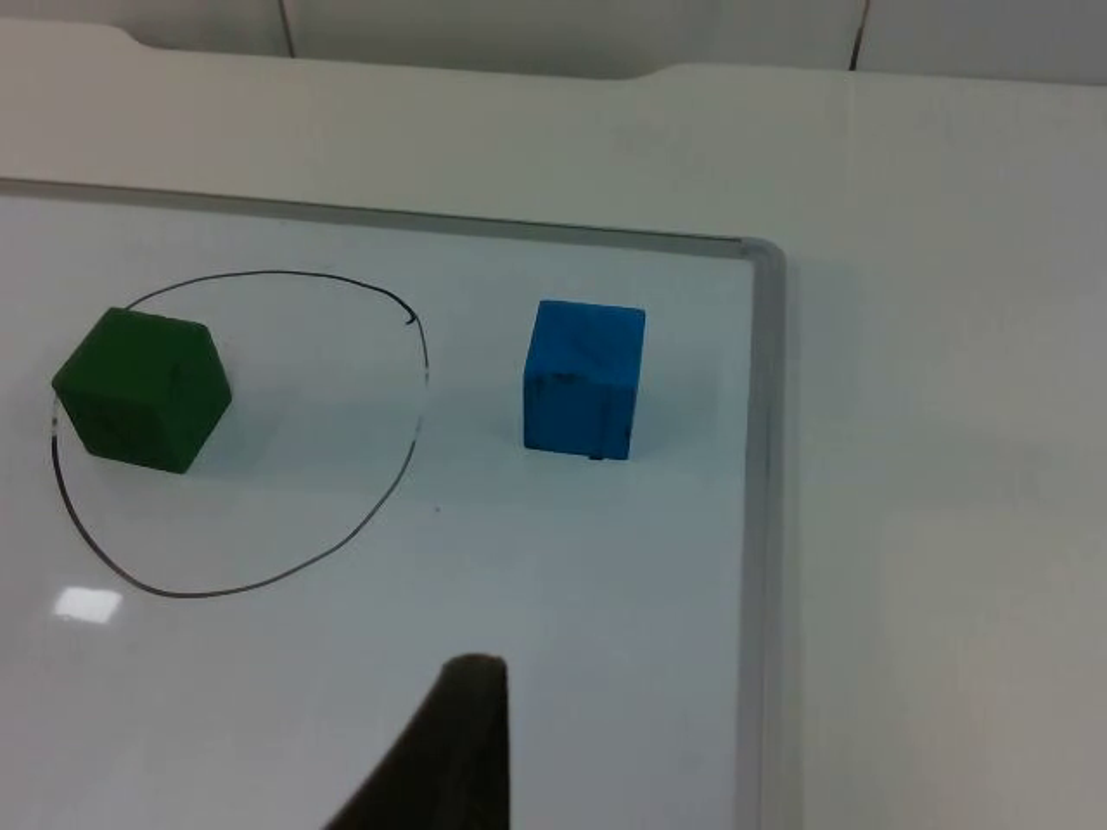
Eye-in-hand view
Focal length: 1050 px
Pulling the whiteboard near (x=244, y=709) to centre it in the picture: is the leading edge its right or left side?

right

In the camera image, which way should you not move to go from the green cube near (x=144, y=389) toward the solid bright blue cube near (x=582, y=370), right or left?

left

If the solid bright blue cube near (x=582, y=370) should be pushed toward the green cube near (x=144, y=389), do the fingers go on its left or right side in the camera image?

right

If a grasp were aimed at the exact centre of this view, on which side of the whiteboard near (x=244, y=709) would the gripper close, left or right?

right

